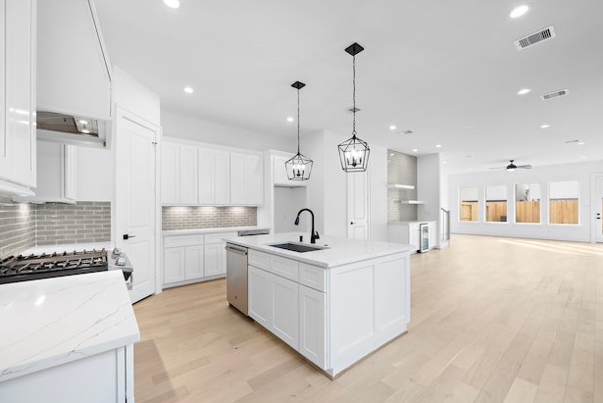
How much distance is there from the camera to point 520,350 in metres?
2.40

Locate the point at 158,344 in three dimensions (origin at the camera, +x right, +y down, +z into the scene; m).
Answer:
(-1.36, 1.36, 2.53)

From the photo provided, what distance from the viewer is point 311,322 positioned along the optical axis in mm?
2097

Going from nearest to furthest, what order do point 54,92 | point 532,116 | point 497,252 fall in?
point 54,92, point 532,116, point 497,252

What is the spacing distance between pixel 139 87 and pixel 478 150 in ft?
26.1

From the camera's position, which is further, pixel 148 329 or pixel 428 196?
pixel 428 196

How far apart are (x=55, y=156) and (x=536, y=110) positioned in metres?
6.34

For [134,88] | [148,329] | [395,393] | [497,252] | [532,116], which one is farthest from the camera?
[497,252]

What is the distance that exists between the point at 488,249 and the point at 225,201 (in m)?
7.60

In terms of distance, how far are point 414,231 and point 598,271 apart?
3450 millimetres

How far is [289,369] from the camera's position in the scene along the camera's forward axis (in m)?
2.14

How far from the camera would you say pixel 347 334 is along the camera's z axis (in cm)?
211

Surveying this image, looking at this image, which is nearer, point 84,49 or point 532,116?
point 84,49

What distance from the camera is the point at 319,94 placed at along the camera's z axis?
383 cm

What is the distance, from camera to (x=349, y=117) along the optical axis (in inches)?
188

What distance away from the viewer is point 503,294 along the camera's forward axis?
153 inches

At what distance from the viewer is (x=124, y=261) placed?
6.08ft

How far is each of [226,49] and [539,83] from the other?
3921mm

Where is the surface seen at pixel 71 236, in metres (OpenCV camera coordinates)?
(-2.47, 0.38, 2.88)

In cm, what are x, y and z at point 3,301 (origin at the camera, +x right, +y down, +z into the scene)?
(-125, 42, 112)

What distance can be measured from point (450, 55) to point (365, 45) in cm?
96

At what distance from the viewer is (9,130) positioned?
874mm

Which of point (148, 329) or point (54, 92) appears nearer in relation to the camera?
point (54, 92)
